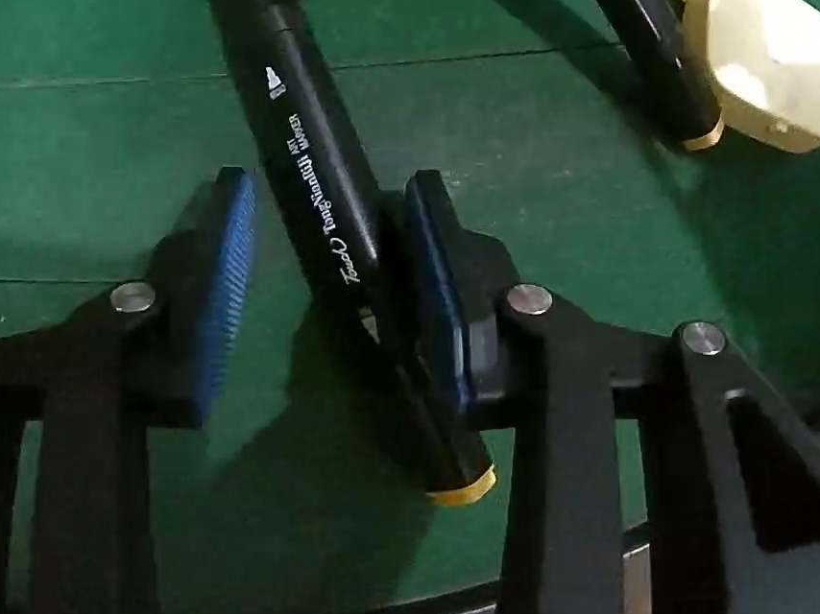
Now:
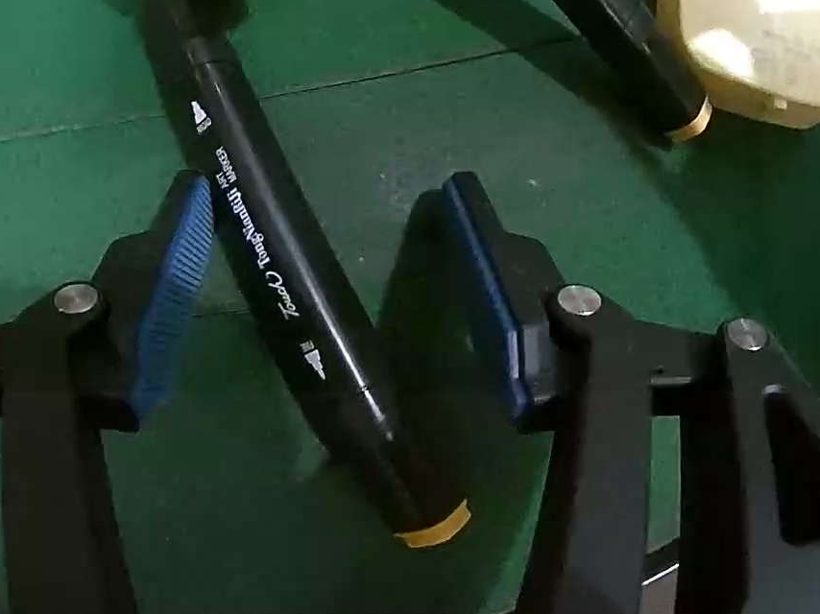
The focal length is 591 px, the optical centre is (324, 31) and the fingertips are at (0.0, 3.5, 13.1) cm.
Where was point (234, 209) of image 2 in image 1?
[303, 175]
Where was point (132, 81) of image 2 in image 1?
[194, 40]
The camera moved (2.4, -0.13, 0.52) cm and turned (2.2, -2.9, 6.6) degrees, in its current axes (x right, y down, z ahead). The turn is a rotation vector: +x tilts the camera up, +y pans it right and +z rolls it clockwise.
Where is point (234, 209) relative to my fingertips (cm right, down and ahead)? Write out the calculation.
Match in image 1: (303, 175)
Lens distortion: small
Without the rotation = (303, 175) rotated by (-2.2, 2.9, -6.6) degrees = (351, 199)
Disparity in x = 351 − 234 = 117 px
Pixels from centre = 351 − 324 = 27 px
Depth = (focal length × move right − pixels from centre × move ahead) / disparity = (591 × 2.4 − 27 × 0.52) / 117 = (1418.4 − 14.04) / 117 = 1404.36 / 117 = 12.0 cm
Right of the camera ≈ -1.9 cm
Down from the camera ≈ 3.8 cm
From the fingertips = (right, down, depth) − fingertips = (-1.9, 3.8, 12.0) − (0.0, 3.5, 13.1) = (-1.9, 0.3, -1.1) cm
Between the fingers? yes
